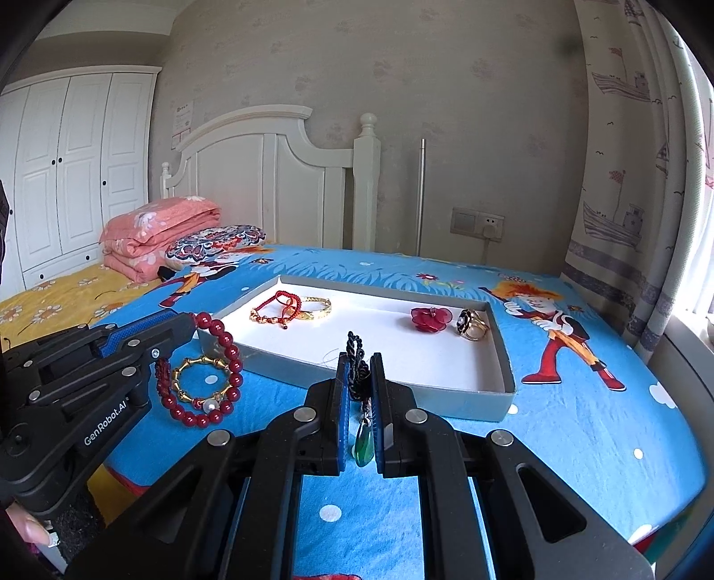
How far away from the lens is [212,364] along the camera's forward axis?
238 millimetres

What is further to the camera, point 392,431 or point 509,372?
point 509,372

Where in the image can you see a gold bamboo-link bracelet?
(197, 379)

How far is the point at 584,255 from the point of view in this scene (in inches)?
18.54

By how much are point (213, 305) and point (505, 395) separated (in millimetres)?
365

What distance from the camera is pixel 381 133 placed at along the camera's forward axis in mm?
834

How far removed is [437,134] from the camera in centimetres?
76.0

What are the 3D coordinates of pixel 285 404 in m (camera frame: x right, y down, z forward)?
(-0.058, 0.087, 0.201)

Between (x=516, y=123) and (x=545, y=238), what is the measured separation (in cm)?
38.0

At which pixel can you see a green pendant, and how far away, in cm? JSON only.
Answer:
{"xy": [363, 446], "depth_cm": 14.0}

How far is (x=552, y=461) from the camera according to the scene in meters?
0.137

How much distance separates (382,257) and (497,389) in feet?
1.363

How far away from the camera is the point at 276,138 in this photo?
952 mm

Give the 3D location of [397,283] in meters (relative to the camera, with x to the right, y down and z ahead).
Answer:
(0.064, -0.019, 0.452)

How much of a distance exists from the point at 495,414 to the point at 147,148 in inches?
100.09

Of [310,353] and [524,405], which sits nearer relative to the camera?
[524,405]

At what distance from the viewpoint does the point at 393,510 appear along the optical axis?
12.3cm

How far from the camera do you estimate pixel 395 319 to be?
0.331 metres
